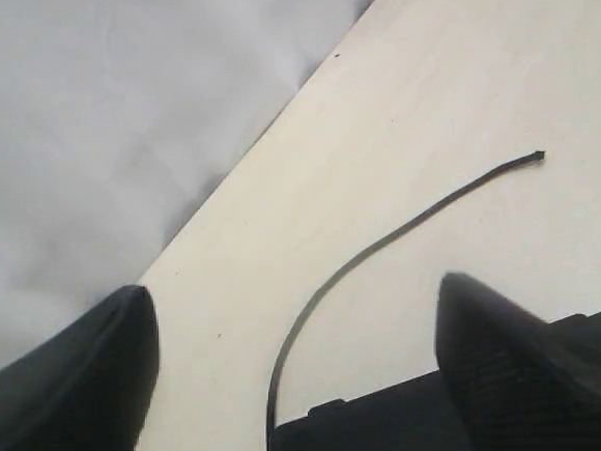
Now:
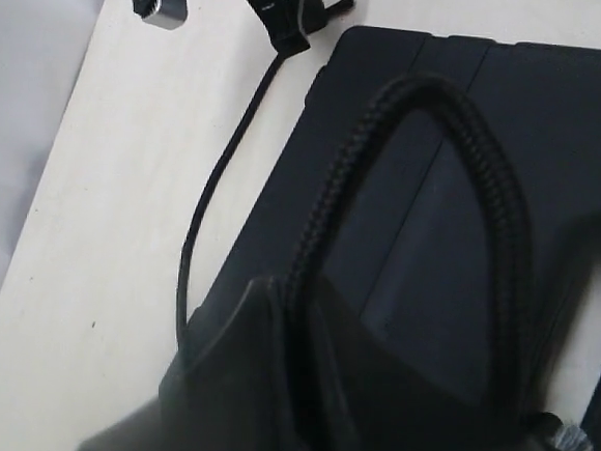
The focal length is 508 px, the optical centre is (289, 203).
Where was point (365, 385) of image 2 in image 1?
on the gripper
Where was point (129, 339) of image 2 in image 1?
[246, 361]
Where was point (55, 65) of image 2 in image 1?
[257, 114]
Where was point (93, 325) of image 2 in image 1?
[219, 335]
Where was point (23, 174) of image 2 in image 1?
[200, 188]
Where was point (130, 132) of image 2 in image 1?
[298, 192]
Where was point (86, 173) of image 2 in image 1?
[250, 209]
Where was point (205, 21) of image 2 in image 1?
[393, 131]
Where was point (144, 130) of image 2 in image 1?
[311, 196]
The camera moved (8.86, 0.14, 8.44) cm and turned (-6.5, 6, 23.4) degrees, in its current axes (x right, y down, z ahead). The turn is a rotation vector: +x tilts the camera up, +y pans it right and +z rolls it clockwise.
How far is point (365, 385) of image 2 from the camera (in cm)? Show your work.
Match in image 1: it moves with the camera, so can't triangulate
Depth ≈ 7.1 cm
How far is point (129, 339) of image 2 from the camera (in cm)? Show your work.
Match in image 1: (246, 361)
Lens distortion: small
With the camera's turn undone = (246, 361) rotated by (6.5, -6, -23.4) degrees = (249, 317)
Disparity in x = 249 − 129 = 120 px
Pixels from centre = 249 − 289 = -40 px
Depth = (focal length × move right − pixels from centre × move ahead) / disparity = (508 × 8.86 − (-40) × 8.44) / 120 = (4500.88 − (-337.6)) / 120 = 4838.48 / 120 = 40.3 cm
